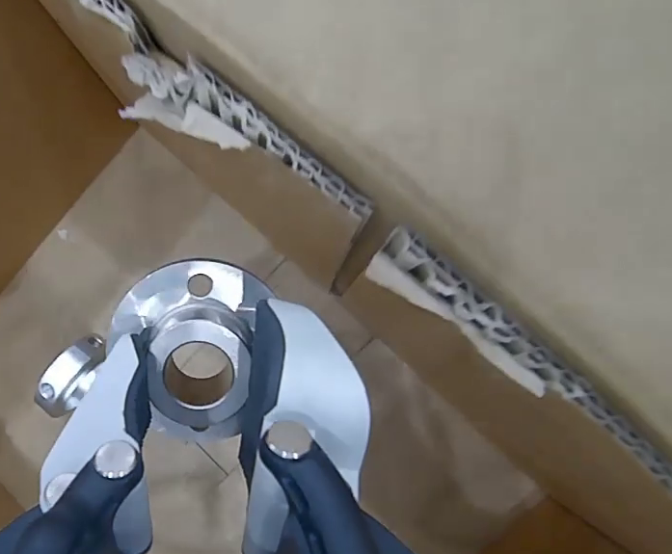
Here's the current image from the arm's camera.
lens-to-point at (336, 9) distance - 96 mm
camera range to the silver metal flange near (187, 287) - 122 mm
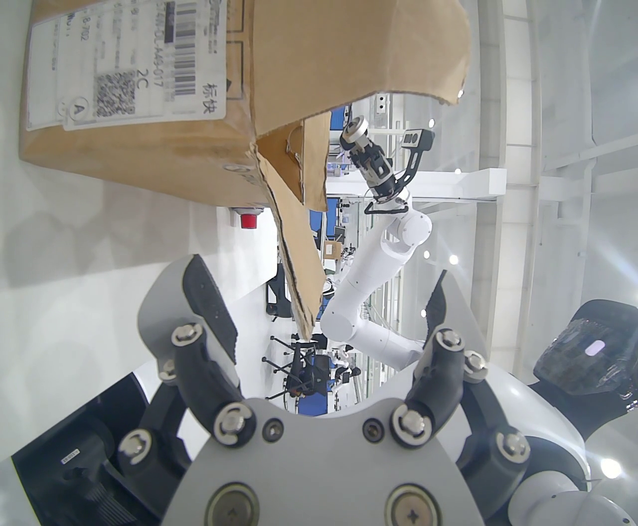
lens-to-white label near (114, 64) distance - 124 mm
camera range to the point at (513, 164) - 4489 mm
